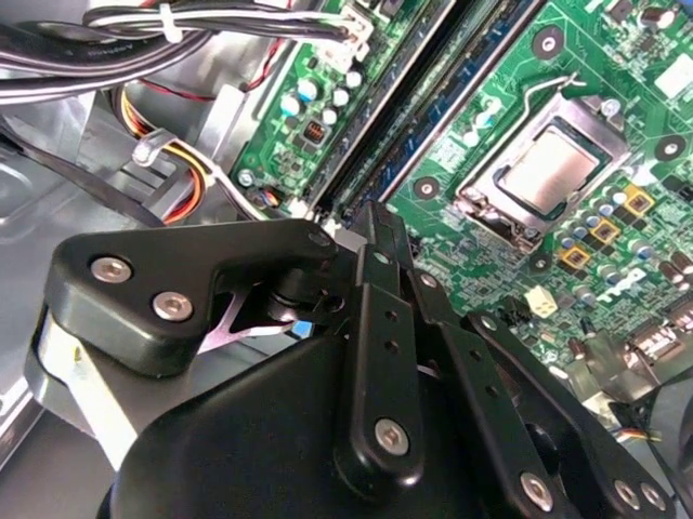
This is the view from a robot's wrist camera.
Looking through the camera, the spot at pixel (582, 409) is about 4.0 inches away.
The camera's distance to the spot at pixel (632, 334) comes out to 9.6 inches.
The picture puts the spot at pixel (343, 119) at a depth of 7.0 inches.
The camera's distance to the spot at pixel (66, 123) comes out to 5.9 inches.
